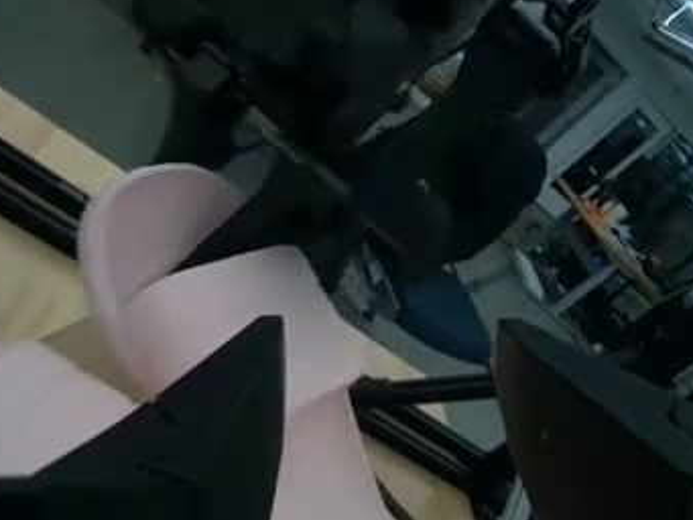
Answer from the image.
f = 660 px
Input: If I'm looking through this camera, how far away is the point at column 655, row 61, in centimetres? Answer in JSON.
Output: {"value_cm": 460.1}
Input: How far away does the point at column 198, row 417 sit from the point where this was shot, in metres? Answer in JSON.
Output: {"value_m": 0.071}
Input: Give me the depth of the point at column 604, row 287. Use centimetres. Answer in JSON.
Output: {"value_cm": 429.0}
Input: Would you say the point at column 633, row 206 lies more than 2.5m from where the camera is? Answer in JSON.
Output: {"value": true}
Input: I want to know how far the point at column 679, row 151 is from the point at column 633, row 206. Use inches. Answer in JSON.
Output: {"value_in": 19.3}
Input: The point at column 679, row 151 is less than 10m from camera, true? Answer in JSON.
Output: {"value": true}
